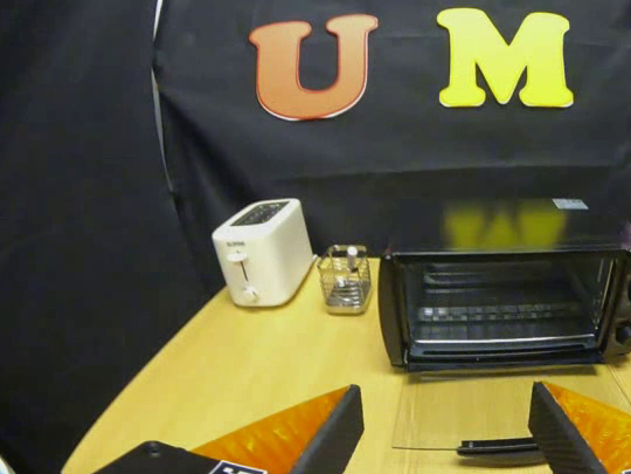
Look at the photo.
Q: Please report the distance between the lens and the point at <441, 169>.
A. 169.0 cm B. 76.9 cm
A: B
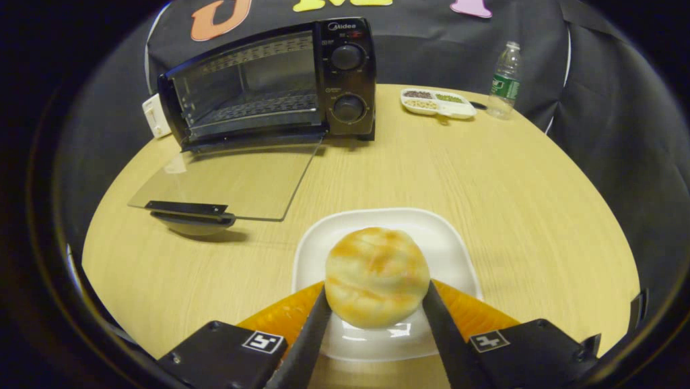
Q: Please report the distance between the lens and the point at <205, 282>.
A. 15.8 cm B. 7.3 cm
A: A
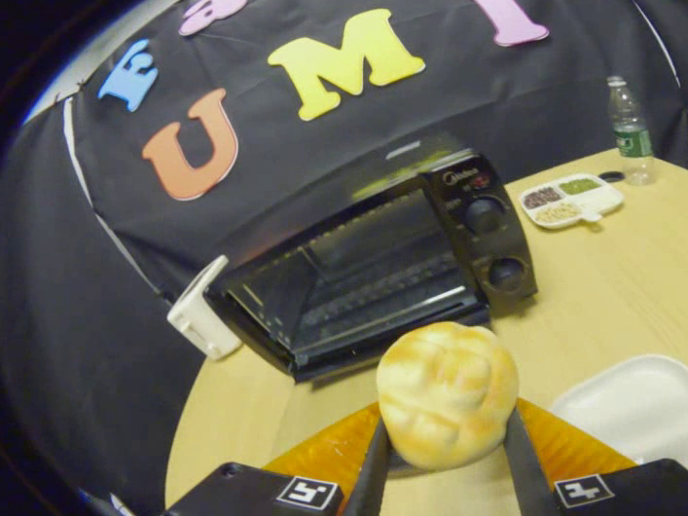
Q: Please report the distance between the lens and the point at <299, 181>.
A. 81.2 cm B. 175.6 cm
A: A
